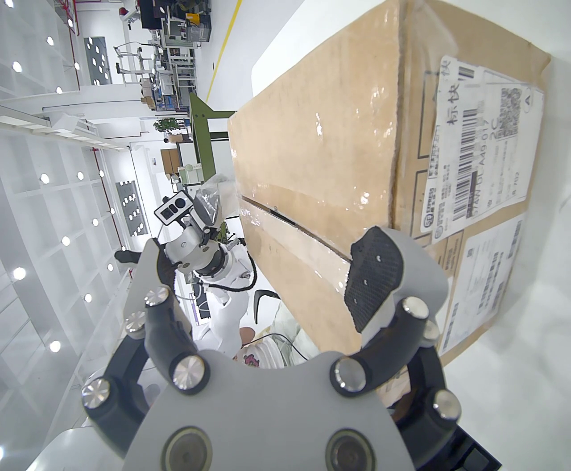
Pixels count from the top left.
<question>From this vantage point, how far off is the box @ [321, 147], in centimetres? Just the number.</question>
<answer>12.3</answer>
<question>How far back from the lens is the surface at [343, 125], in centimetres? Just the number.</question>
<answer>10.2</answer>
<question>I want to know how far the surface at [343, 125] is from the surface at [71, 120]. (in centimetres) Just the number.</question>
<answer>719.2</answer>
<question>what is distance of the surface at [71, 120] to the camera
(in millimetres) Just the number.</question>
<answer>4609</answer>
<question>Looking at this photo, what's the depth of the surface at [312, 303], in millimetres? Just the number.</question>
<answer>193</answer>
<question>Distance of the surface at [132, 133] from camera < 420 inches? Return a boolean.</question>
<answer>True</answer>
